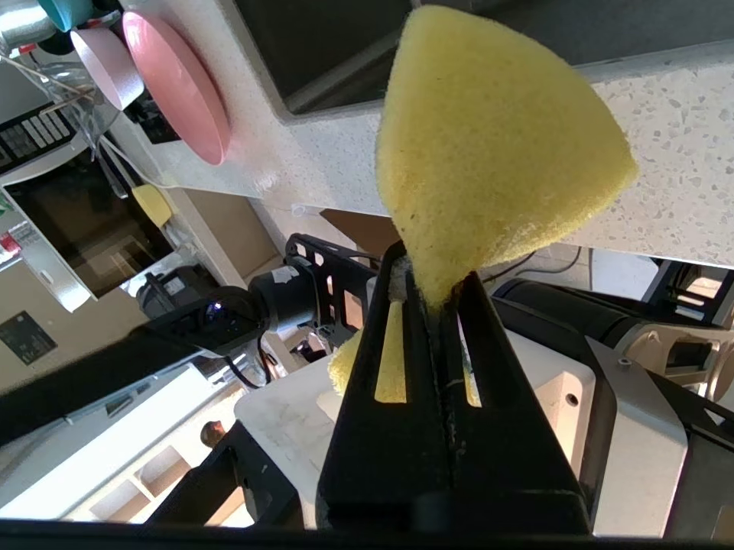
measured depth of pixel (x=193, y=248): 146.0 cm
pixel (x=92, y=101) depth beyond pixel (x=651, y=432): 76.5 cm
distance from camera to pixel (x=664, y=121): 21.9 cm
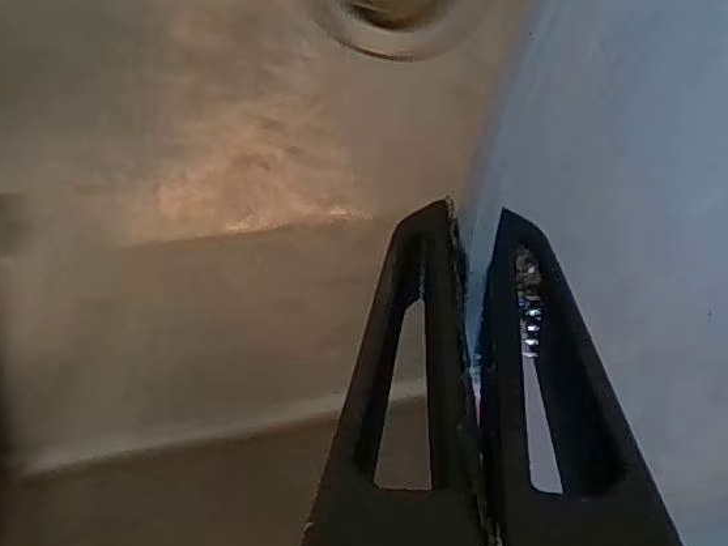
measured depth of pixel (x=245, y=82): 45.2 cm
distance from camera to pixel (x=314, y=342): 51.1 cm
